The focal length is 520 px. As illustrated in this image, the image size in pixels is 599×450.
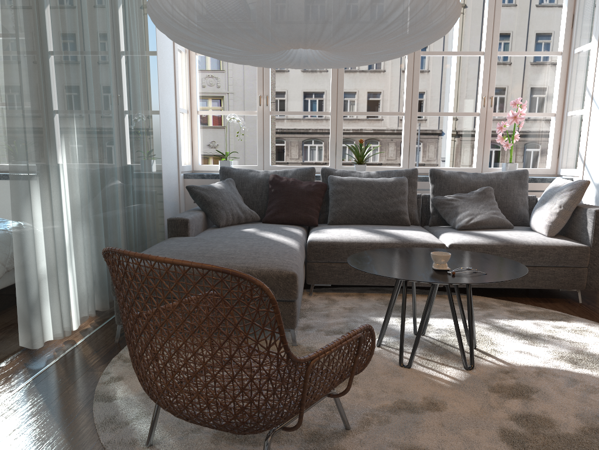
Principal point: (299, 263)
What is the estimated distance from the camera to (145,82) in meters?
3.67

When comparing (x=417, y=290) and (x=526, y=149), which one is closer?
(x=417, y=290)

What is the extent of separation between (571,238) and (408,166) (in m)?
1.67

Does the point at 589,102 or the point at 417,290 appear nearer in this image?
the point at 417,290

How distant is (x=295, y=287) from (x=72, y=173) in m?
1.27

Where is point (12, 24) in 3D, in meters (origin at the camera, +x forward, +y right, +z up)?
(2.09, -1.16, 0.97)

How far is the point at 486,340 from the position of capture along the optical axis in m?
2.79

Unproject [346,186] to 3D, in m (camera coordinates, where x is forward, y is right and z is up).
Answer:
(4.19, 0.38, 0.63)

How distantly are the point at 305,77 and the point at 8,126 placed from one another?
60038mm

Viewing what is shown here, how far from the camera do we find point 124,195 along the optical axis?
3.31 m

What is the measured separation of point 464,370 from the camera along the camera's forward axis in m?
2.40

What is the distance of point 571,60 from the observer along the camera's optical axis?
15.1ft

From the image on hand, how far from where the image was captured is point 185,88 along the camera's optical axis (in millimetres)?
18914

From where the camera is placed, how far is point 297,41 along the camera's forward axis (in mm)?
2199

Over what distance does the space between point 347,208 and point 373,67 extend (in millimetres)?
56382

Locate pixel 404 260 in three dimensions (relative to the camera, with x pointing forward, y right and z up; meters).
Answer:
(2.57, 0.52, 0.02)

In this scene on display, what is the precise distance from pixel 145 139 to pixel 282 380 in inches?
111

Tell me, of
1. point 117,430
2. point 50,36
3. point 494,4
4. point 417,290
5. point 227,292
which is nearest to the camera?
point 227,292

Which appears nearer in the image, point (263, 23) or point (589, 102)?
point (263, 23)

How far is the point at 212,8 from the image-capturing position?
201cm

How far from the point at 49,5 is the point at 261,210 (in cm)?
222

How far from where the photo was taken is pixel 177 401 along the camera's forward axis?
144 centimetres

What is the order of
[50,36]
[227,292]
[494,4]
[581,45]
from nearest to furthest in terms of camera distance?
1. [227,292]
2. [50,36]
3. [494,4]
4. [581,45]
